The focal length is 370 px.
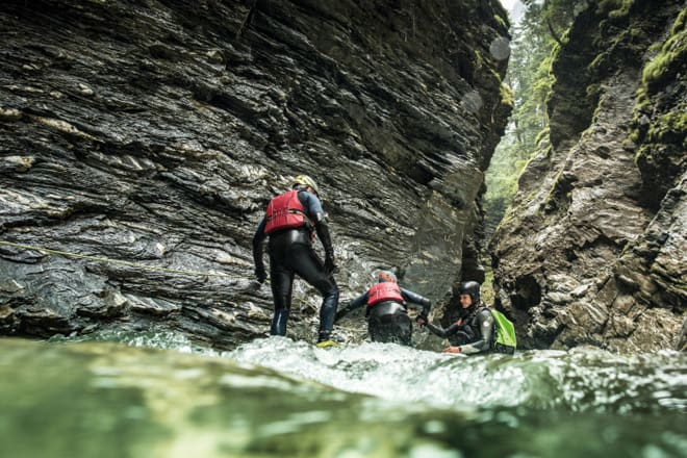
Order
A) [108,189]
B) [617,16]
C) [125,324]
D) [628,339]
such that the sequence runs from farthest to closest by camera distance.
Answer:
[617,16] → [628,339] → [108,189] → [125,324]

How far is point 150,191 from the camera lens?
745 centimetres

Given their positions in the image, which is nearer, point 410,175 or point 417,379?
point 417,379

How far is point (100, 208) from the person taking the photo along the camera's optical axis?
21.4 ft

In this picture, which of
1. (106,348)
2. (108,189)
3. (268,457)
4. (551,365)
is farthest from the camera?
(108,189)

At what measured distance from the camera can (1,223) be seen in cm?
520

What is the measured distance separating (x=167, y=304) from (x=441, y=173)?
12.0 m

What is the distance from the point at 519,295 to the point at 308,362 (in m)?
19.8

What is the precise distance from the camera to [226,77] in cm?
1010

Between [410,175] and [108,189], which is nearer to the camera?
[108,189]

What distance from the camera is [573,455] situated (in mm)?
1121

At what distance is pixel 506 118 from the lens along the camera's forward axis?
75.2ft

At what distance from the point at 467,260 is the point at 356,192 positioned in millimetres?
10178

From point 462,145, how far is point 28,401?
55.1 feet

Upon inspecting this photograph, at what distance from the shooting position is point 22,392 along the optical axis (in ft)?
4.09

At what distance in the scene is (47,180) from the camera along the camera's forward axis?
6.19m

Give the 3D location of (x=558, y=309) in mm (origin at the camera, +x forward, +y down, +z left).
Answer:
(17047, 3687, -9824)

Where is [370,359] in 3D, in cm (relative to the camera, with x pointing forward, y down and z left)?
(451, 158, -32)

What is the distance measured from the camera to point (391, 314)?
22.6 feet

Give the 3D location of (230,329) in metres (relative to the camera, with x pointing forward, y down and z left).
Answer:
(6.23, 1.68, 1.89)

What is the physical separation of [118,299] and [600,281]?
1721 centimetres

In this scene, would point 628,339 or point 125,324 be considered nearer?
point 125,324

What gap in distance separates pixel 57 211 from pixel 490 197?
43.3 m
